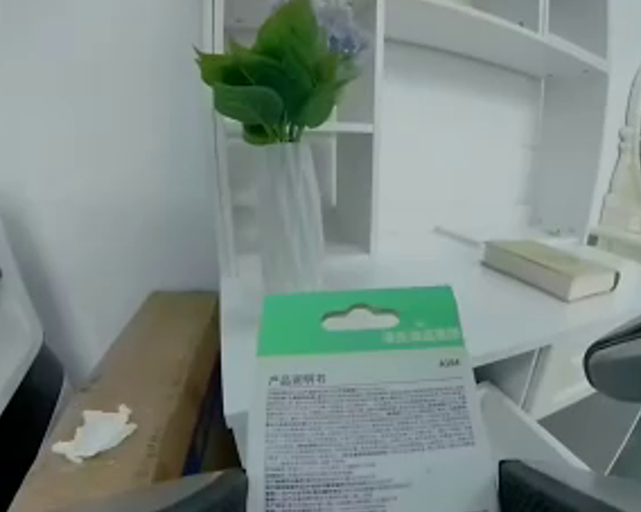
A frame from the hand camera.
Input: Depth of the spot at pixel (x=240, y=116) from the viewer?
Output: 32.6 centimeters
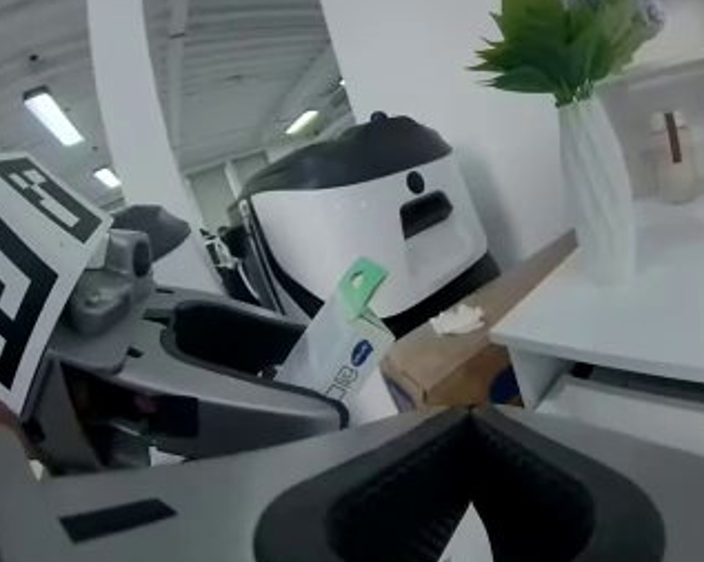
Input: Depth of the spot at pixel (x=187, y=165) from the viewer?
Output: 480.1 centimeters
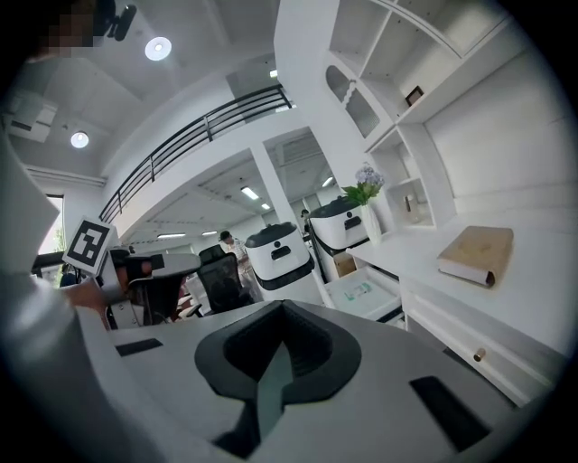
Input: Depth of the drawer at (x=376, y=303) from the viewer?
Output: 49.0 centimeters
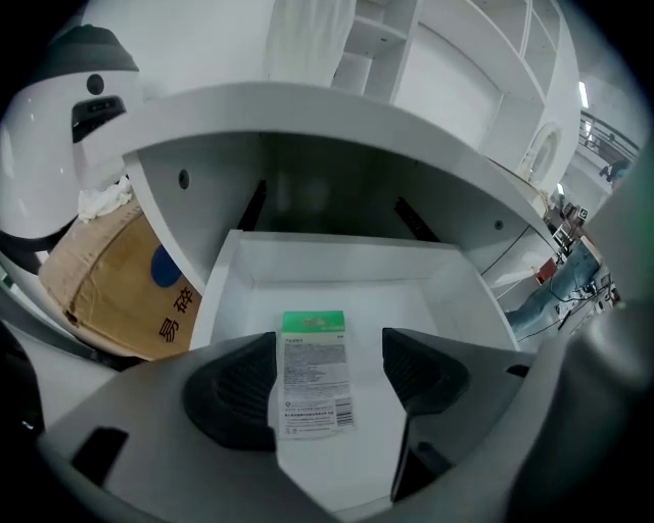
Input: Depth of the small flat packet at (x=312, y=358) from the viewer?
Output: 14.5 centimeters
